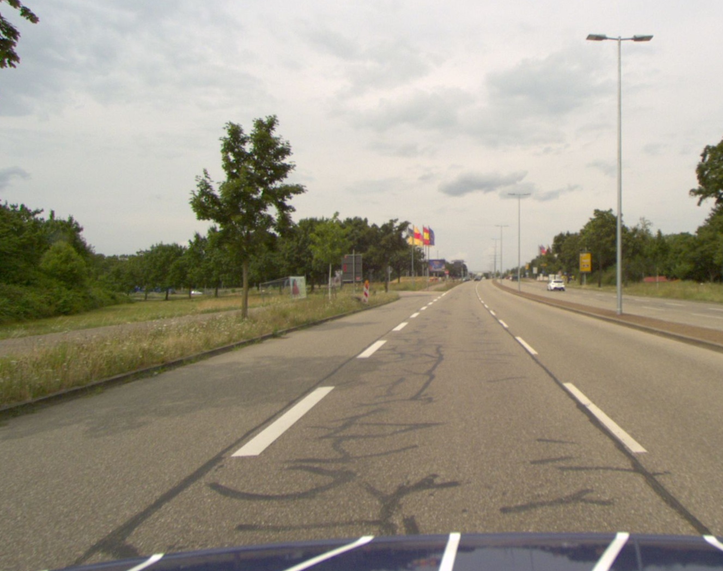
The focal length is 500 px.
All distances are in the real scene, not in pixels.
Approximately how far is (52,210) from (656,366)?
69.2 meters

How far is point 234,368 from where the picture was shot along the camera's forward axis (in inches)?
434

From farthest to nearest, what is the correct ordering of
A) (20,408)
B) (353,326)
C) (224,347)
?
(353,326) > (224,347) > (20,408)

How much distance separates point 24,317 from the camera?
1555 inches

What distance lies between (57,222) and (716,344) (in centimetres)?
6759

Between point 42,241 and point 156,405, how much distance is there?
62.5 meters

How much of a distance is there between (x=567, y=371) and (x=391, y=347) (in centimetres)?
539

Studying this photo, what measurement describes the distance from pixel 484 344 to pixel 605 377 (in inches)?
189

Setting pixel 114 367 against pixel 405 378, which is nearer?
pixel 405 378

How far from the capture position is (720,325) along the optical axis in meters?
14.6

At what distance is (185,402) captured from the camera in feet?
26.4

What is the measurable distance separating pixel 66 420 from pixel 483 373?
6108 millimetres

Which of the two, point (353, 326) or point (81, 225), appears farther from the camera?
point (81, 225)

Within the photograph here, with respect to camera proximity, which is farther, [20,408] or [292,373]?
[292,373]

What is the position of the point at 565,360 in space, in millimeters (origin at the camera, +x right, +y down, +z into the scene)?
(4178, 1517, 9414)

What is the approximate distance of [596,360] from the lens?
9.17m

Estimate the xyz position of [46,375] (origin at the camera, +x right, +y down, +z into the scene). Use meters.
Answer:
(-4.72, 1.41, 8.84)

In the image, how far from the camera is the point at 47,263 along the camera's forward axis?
189ft

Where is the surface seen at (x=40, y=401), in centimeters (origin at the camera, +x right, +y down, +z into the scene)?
(-433, 162, 797)

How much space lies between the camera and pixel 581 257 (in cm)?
7266

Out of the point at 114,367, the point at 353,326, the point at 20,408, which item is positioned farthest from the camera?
the point at 353,326

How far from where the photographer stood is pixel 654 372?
300 inches

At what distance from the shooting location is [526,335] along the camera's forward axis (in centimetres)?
1387
